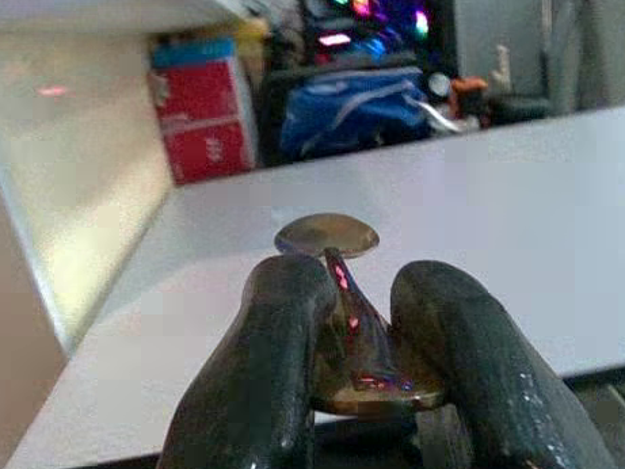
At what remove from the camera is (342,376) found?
0.081 meters

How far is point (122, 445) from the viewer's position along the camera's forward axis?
0.342 metres

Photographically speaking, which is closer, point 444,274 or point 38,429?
point 444,274

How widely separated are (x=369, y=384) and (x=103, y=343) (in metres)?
0.438

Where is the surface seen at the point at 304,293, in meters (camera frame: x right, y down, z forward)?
(-0.001, 0.009, 0.084)

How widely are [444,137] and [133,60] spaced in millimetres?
572

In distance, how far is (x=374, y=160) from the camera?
894 mm

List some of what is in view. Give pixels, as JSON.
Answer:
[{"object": "metal spoon", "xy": [326, 233]}]

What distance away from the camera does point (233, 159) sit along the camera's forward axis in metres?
0.989

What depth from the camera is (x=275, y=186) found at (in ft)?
2.793

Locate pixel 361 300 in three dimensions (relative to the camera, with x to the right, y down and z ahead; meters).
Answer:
(0.009, 0.012, 0.102)

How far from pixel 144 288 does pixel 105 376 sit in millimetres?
155

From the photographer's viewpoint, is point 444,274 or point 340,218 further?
point 340,218

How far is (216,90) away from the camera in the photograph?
94.9 centimetres

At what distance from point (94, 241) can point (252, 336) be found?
56.9 centimetres

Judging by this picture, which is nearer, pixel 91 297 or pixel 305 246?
pixel 305 246

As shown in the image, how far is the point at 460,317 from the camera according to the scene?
7.6cm

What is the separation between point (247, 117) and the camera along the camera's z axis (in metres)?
1.030
